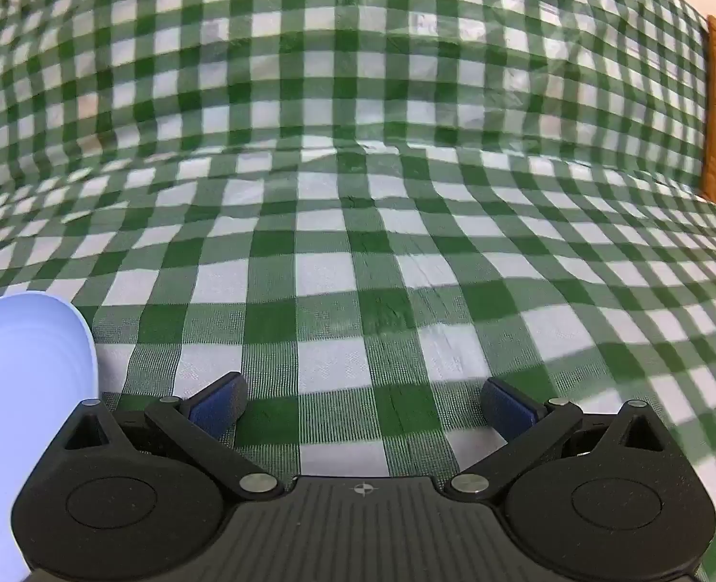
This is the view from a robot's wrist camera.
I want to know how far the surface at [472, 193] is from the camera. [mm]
222 mm.
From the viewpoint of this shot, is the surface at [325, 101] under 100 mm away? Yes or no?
No.
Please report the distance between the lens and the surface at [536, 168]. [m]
0.274 m.
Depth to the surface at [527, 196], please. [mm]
227 mm.
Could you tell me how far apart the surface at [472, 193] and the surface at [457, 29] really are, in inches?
8.9 in.
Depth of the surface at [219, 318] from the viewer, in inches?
5.3 in.
